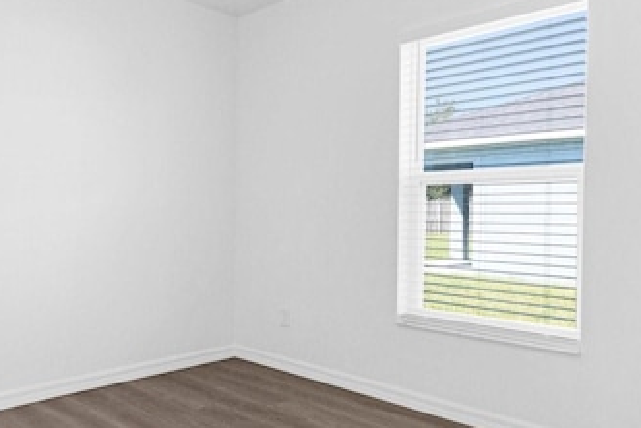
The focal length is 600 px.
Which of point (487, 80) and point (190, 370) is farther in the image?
point (190, 370)

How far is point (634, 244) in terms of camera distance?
8.91ft

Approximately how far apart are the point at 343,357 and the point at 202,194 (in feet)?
4.95

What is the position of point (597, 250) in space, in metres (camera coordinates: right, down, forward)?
(1.20, 0.16, 2.81)

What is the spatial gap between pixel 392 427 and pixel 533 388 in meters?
0.71

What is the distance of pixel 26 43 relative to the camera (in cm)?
321

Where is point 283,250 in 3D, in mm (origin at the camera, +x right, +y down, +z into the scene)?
(-271, 252, 4158)

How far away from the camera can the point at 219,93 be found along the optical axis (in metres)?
4.36

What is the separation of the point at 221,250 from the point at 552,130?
242 centimetres

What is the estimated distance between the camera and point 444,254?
3423 millimetres

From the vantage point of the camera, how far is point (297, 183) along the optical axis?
13.3ft

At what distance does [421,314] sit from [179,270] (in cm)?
169

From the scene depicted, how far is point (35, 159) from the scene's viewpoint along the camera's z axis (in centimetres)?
328

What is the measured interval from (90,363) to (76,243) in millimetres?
750

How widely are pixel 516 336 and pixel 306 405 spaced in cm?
119

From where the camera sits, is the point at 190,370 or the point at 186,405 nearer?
the point at 186,405

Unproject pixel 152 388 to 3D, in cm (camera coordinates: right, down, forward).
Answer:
(-105, 108, 363)

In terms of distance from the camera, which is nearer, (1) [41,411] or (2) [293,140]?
(1) [41,411]

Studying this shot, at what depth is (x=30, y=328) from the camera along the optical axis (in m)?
3.28

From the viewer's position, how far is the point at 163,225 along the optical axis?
4.01 metres

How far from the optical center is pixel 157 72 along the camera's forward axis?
3934 mm
